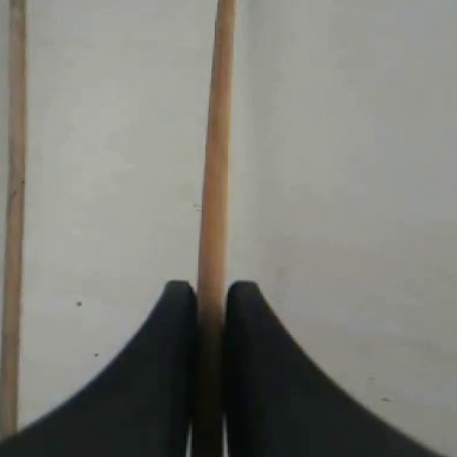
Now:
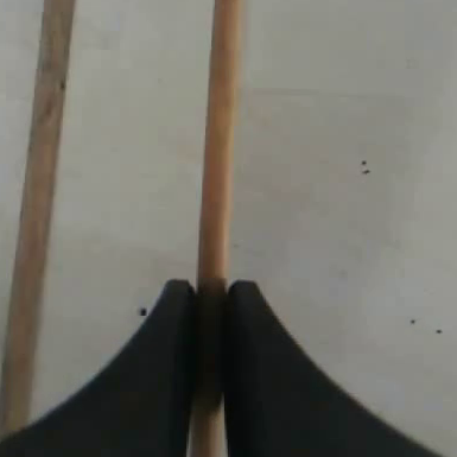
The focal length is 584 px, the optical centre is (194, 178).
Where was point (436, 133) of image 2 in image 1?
[235, 186]
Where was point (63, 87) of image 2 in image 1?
[25, 186]
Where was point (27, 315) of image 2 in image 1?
[10, 312]
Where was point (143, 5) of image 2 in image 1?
[65, 139]
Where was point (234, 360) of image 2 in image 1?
on the gripper
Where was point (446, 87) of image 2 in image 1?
[238, 160]
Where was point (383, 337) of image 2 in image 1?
hidden
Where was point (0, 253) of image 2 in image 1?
out of view
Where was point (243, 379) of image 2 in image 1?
on the gripper
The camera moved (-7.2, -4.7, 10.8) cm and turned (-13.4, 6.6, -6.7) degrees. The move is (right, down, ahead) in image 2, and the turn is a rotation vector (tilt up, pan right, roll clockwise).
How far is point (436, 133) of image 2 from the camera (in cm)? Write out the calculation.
In image 1: (235, 186)
Lens distortion: small
Without the rotation = (235, 186) rotated by (13.4, -6.6, 6.7) degrees = (175, 48)
Disparity in x = 175 - 436 = -261 px
Pixels from centre = 175 - 194 = -19 px
Depth = (focal length * move right - pixels from centre * move ahead) / disparity = (584 * (-7.2) - (-19) * 10.8) / (-261) = (-4204.8 - (-205.2)) / (-261) = -3999.6 / (-261) = 15.3 cm
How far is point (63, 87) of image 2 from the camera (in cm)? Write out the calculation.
In image 1: (25, 186)
Lens distortion: small
Without the rotation = (25, 186) rotated by (13.4, -6.6, 6.7) degrees = (-49, 19)
Disparity in x = -49 - 63 = -112 px
Pixels from centre = -49 - 194 = -243 px
Depth = (focal length * move right - pixels from centre * move ahead) / disparity = (584 * (-7.2) - (-243) * 10.8) / (-112) = (-4204.8 - (-2624.4)) / (-112) = -1580.4 / (-112) = 14.1 cm
